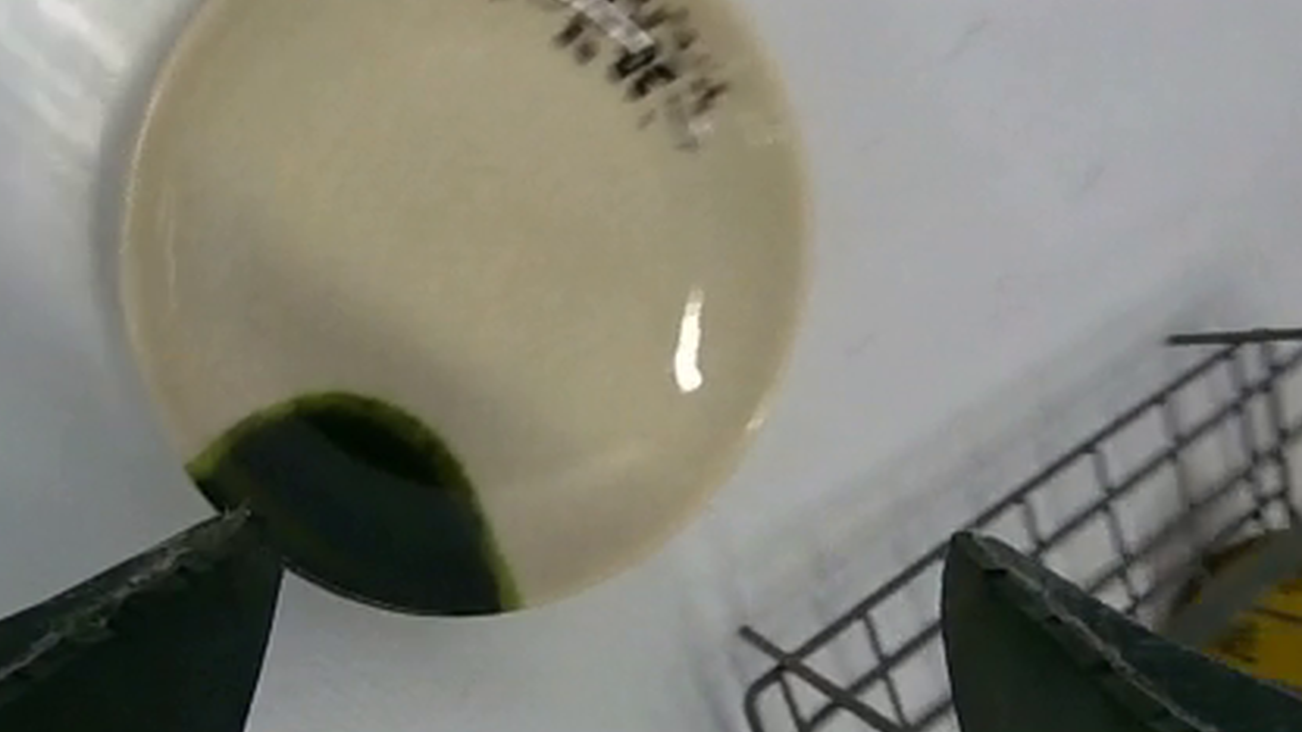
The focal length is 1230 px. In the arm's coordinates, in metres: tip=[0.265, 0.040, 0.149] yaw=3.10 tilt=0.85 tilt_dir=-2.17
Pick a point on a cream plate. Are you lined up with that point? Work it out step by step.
Cream plate: at (464, 233)
Going straight down, the gripper lands at: (305, 387)
Offset right in the picture ≈ 0.037 m
Offset up in the picture ≈ 0.032 m
Picture right, in the arm's axes = (cos(yaw), sin(yaw)) = (cos(3.10), sin(3.10)) = (-0.999, 0.042)
Picture up, in the arm's axes = (-sin(yaw), cos(yaw)) = (-0.042, -0.999)
Move = offset right * picture right + offset up * picture up = 0.037 * (-0.999, 0.042) + 0.032 * (-0.042, -0.999) = (-0.038, -0.030) m
New position = tip + move = (0.265, 0.040) + (-0.038, -0.030) = (0.227, 0.010) m
Length of the move = sqrt((-0.038)^2 + (-0.030)^2) = 0.048 m
Lined up (within 0.02 m)? 0.048 >= 0.02, so no
